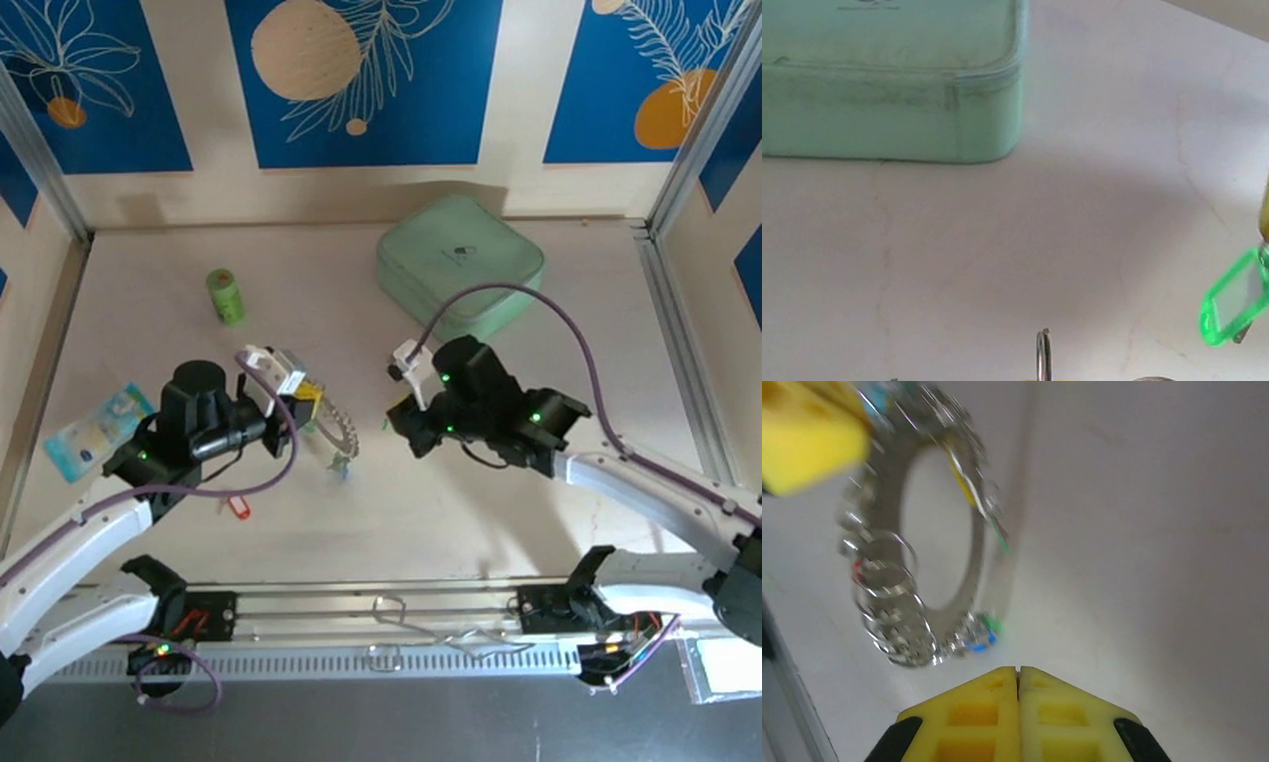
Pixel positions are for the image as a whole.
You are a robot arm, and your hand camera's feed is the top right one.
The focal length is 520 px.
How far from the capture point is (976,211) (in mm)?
406

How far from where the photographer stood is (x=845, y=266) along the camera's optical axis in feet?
1.194

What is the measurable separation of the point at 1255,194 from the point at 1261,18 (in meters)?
0.374

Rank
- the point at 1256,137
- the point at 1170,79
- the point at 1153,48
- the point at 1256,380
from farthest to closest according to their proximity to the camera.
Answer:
the point at 1153,48 → the point at 1170,79 → the point at 1256,137 → the point at 1256,380

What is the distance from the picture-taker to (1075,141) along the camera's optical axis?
1.548 feet

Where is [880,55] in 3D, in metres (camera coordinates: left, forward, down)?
(0.098, 0.393, -0.099)

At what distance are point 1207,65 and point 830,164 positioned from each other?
406mm

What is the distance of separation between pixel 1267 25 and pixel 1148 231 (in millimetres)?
455

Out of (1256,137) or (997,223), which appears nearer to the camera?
(997,223)

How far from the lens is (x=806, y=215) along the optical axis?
395mm

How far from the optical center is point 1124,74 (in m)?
0.553

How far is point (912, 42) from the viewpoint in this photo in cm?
40.6

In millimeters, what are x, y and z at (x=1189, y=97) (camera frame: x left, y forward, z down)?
(-179, 530, -95)

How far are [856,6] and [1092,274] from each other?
29.3cm

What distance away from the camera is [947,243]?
38.2cm

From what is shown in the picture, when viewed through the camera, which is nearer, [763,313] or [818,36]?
[763,313]

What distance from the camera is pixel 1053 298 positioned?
35.2 cm
